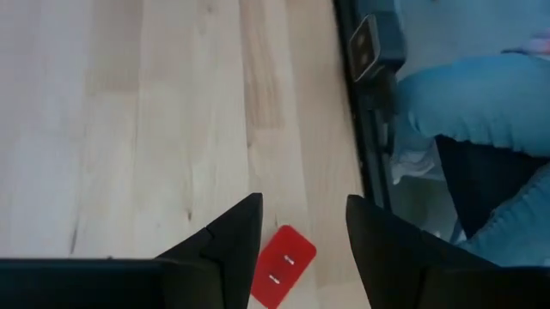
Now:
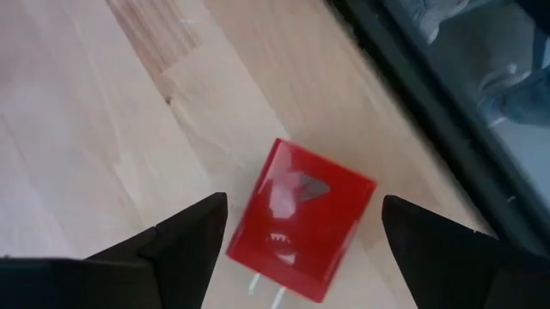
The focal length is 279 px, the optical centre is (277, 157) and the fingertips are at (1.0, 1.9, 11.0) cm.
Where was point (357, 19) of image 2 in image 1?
[364, 150]
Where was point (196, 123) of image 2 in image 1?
[258, 166]
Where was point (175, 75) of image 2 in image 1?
[260, 135]
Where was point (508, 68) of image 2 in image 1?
[435, 232]
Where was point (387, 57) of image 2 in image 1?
[371, 179]
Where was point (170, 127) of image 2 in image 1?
[242, 161]
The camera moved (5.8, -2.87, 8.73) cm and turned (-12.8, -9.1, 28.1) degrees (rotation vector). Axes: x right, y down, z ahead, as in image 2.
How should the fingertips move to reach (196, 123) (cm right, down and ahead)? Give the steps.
Match in image 1: (258, 166)
Lens distortion: small
With the camera's turn undone = (258, 166) rotated by (12.8, 9.1, -28.1) degrees = (292, 103)
Disparity in x = 292 − 196 = 96 px
Pixels from centre = 292 − 277 = 15 px
Depth = (focal length × move right − pixels from centre × move ahead) / disparity = (279 × 5.8 − 15 × 8.73) / 96 = (1618.2 − 130.95) / 96 = 1487.25 / 96 = 15.5 cm
Right of the camera = (x − centre x) × depth / focal length = (196 − 277) × 15.5 / 279 = -4.5 cm
Down from the camera = (y − centre y) × depth / focal length = (123 − 157) × 15.5 / 279 = -1.9 cm
From the fingertips = (right, down, depth) − fingertips = (-4.5, -1.9, 15.5) − (1.0, 1.9, 11.0) = (-5.5, -3.8, 4.5) cm
Would the fingertips close on that exact spot? no
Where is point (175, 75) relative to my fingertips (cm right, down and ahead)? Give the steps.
Match in image 1: (260, 135)
Lens distortion: small
With the camera's turn undone = (260, 135) rotated by (12.8, 9.1, -28.1) degrees = (279, 73)
Disparity in x = 279 − 175 = 104 px
Pixels from centre = 279 − 277 = 2 px
Depth = (focal length × move right − pixels from centre × move ahead) / disparity = (279 × 5.8 − 2 × 8.73) / 104 = (1618.2 − 17.46) / 104 = 1600.74 / 104 = 15.4 cm
Right of the camera = (x − centre x) × depth / focal length = (175 − 277) × 15.4 / 279 = -5.6 cm
Down from the camera = (y − centre y) × depth / focal length = (75 − 157) × 15.4 / 279 = -4.5 cm
From the fingertips = (right, down, depth) − fingertips = (-5.6, -4.5, 15.4) − (1.0, 1.9, 11.0) = (-6.6, -6.4, 4.4) cm
Would the fingertips close on that exact spot? no
